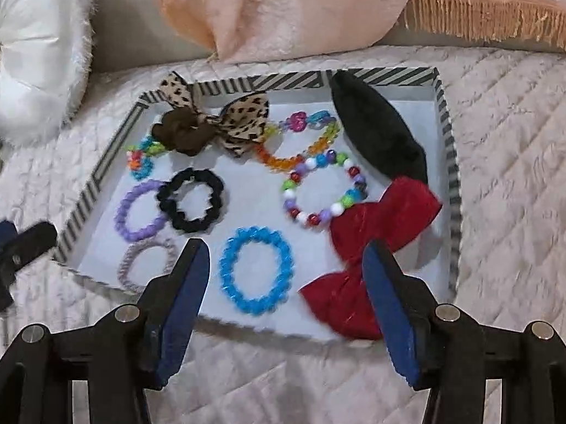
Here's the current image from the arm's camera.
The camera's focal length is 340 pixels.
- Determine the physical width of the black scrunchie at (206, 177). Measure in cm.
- 5.7 cm
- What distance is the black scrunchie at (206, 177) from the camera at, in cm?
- 29.4 cm
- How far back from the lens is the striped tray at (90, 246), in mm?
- 298 mm
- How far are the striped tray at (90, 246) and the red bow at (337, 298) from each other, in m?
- 0.250 m
